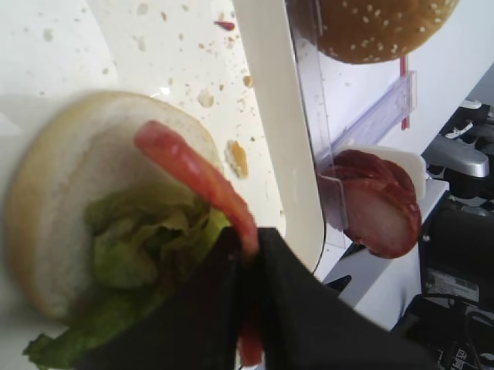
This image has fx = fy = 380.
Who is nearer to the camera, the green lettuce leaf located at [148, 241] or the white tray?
The green lettuce leaf
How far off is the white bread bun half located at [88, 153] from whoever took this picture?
12.6 centimetres
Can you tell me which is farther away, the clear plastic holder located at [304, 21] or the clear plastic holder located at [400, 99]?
The clear plastic holder located at [400, 99]
